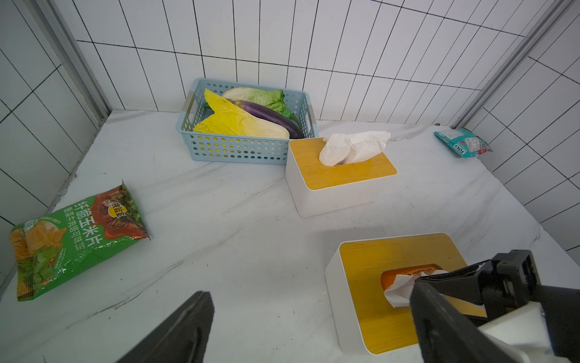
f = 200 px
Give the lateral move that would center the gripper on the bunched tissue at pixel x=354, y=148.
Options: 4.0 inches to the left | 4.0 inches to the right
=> 4.0 inches to the right
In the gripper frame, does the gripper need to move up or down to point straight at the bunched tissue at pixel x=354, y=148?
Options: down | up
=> down
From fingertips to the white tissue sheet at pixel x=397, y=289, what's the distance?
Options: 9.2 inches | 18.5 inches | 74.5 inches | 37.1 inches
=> 9.2 inches
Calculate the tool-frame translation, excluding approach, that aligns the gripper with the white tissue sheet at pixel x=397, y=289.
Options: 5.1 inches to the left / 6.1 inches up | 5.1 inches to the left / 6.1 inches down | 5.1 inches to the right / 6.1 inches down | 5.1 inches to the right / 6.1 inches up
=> 5.1 inches to the right / 6.1 inches down
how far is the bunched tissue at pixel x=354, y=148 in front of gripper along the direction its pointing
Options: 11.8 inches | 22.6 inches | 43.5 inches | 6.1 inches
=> 11.8 inches
